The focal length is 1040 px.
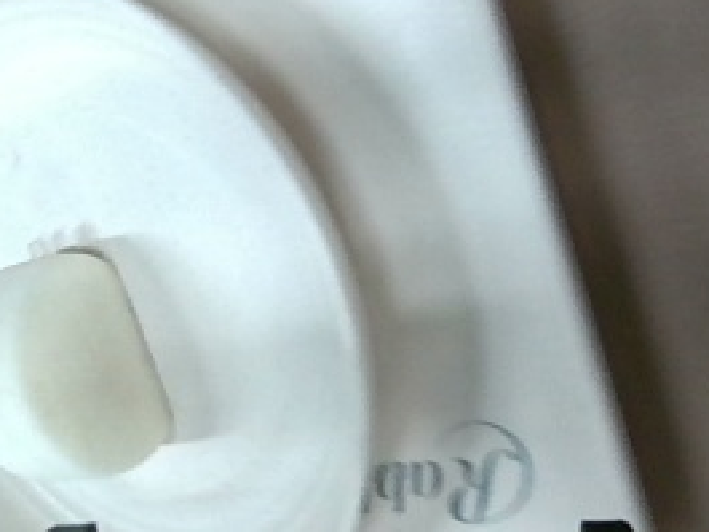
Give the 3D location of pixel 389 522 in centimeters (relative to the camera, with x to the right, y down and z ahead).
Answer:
(0.9, 6.7, 27.7)

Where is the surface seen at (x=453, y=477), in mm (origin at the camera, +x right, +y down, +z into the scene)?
(25, 52, 261)

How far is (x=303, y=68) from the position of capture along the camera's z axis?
9.64 inches

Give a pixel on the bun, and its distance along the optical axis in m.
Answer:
(70,364), 0.293 m

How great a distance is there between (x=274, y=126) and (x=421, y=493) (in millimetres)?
100

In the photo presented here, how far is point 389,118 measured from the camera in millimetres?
237

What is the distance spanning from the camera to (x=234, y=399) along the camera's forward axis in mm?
293

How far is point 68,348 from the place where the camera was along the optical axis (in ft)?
0.964

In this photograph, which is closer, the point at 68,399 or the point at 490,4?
the point at 490,4

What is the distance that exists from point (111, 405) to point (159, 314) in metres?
0.028

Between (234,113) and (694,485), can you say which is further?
(234,113)

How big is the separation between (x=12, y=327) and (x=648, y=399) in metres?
0.173

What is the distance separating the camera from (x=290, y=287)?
0.883 ft

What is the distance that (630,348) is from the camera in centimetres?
22.8

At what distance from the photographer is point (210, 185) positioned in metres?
0.272

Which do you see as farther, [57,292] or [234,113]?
[57,292]

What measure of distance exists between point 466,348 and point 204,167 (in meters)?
0.083

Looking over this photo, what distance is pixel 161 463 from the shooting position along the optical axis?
1.044 feet
